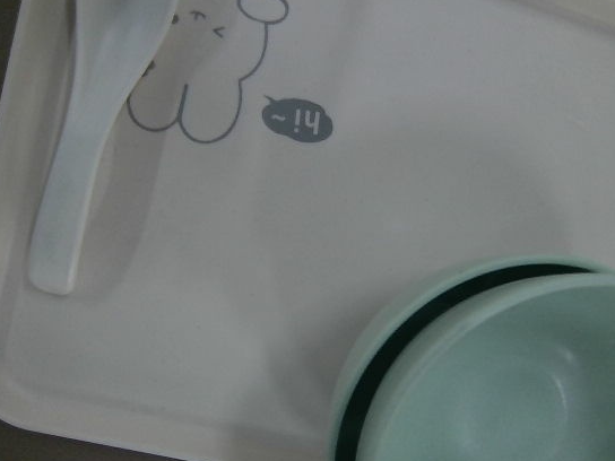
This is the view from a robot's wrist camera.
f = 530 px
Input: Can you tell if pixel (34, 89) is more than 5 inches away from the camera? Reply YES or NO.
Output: YES
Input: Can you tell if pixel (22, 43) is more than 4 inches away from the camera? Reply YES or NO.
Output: YES
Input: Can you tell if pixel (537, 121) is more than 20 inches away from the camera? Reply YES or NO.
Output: NO
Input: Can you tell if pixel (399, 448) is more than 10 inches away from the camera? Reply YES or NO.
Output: NO
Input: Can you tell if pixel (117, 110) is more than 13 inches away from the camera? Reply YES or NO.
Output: NO
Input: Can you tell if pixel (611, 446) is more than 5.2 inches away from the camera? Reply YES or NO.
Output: YES
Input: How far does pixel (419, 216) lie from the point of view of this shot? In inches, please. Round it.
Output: About 9 inches from the camera.
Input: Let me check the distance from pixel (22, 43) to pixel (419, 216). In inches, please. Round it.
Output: I'd say 6 inches.
